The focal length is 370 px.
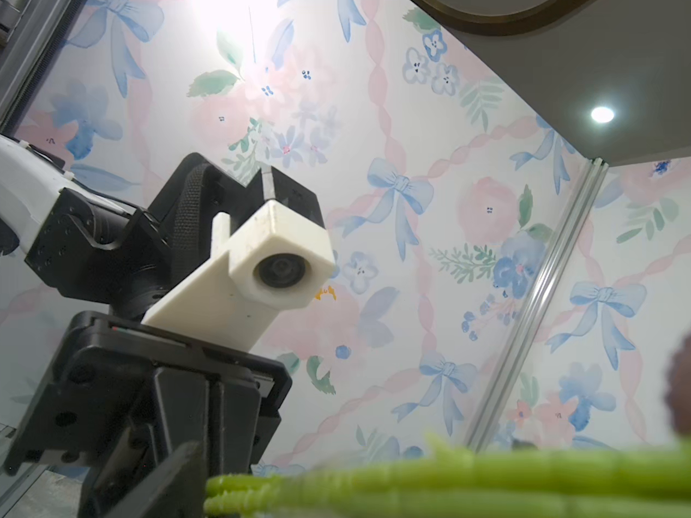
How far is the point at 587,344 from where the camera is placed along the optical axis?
26.48 inches

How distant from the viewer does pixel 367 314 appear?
726 millimetres

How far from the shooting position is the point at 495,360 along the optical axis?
31.87 inches

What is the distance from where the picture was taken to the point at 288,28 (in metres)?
0.671

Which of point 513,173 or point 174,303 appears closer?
point 174,303

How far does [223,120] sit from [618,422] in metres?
0.816

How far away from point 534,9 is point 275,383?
6.404 ft

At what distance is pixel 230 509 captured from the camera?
4.01 inches

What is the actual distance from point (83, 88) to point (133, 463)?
704 mm

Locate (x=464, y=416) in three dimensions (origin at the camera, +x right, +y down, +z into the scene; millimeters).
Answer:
(264, 325, 801)

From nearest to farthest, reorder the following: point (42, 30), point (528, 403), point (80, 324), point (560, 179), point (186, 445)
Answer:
point (186, 445) < point (80, 324) < point (42, 30) < point (528, 403) < point (560, 179)

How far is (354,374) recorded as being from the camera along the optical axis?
73.0 centimetres

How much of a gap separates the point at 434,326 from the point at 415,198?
25.4 cm

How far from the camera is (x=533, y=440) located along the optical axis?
0.688 meters

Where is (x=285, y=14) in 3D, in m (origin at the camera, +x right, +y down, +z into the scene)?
(-0.108, -0.417, 0.670)

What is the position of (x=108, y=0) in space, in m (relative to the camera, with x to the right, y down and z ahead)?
(-0.407, -0.416, 0.646)

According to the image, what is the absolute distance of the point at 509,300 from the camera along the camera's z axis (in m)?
0.804

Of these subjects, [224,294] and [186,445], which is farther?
[224,294]

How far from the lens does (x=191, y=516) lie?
0.100 m

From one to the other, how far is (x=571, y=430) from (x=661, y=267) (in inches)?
12.20

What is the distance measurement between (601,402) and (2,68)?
1.113m

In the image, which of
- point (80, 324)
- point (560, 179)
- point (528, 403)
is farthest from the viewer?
point (560, 179)

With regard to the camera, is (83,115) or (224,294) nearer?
(224,294)
